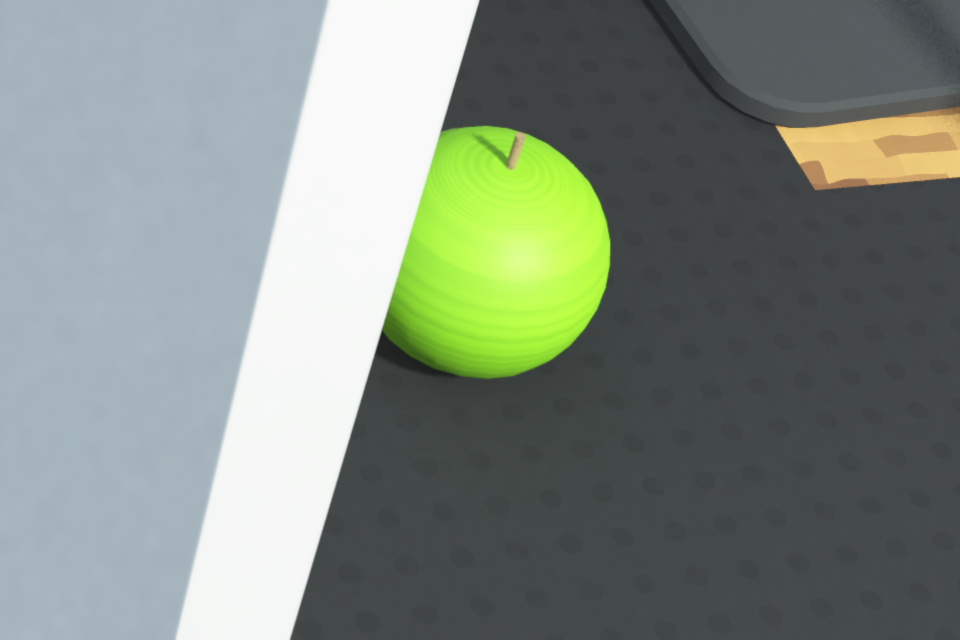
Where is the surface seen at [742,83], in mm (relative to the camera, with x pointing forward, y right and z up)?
(702, 78, 70)

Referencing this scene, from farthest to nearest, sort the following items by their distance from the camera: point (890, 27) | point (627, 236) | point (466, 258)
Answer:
1. point (890, 27)
2. point (627, 236)
3. point (466, 258)

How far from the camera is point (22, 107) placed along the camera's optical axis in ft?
1.491

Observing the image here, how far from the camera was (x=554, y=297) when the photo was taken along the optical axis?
57.2cm

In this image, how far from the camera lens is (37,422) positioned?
46.5cm

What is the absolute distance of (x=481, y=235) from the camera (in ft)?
1.852

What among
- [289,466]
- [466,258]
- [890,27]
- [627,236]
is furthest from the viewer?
[890,27]

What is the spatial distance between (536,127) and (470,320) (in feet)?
0.415

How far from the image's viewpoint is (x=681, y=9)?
72.1cm

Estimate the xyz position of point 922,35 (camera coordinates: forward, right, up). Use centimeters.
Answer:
(74.0, 13.8, 8.9)

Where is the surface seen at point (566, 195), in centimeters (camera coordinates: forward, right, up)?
(57.7, 2.1, 3.0)

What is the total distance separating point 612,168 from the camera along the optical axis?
2.220 ft

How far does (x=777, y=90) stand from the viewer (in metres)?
0.703

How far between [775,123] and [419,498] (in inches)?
7.66

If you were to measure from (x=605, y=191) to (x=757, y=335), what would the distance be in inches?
2.46

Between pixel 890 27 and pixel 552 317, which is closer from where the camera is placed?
pixel 552 317

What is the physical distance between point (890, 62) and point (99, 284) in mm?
377

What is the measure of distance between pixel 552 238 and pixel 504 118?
11.8 centimetres

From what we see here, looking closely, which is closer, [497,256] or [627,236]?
[497,256]

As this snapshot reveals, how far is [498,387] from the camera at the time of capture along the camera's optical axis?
60.6 cm

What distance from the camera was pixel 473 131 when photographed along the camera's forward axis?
0.587 meters

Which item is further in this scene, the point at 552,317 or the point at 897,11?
the point at 897,11

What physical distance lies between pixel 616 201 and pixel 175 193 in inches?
12.53
